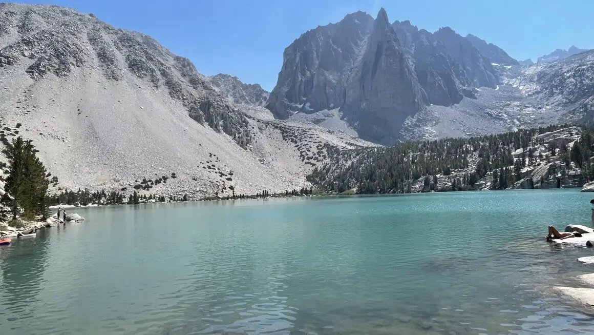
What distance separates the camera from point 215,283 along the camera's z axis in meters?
24.3

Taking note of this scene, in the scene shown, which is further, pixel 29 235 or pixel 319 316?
pixel 29 235

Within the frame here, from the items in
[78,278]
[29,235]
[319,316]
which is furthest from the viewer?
[29,235]

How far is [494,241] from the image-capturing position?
35406 millimetres

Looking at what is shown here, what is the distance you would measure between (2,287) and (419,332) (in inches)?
1036

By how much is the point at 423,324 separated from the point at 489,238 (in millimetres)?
26365

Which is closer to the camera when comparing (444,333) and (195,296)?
(444,333)

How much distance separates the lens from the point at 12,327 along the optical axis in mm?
17172

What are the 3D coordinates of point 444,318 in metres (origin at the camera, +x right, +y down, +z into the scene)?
(6.40, 6.55, 16.14)

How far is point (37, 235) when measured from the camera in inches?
2144

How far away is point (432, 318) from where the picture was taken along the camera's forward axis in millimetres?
16266

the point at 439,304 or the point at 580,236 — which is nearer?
the point at 439,304

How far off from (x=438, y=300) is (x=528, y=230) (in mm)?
30255

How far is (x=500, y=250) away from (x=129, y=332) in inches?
1120

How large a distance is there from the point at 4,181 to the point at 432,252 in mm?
73102

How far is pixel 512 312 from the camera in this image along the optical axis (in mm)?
16609

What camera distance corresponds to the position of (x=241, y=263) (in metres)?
30.3

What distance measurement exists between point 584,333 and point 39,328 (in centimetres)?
2278

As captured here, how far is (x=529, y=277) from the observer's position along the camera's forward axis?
2222 cm

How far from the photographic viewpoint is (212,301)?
20453mm

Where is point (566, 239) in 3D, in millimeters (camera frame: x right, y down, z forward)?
(23774, 6322, 32844)

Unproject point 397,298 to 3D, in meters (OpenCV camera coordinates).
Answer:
(5.22, 6.80, 19.33)

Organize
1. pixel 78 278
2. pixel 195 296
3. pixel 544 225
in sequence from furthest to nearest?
pixel 544 225
pixel 78 278
pixel 195 296
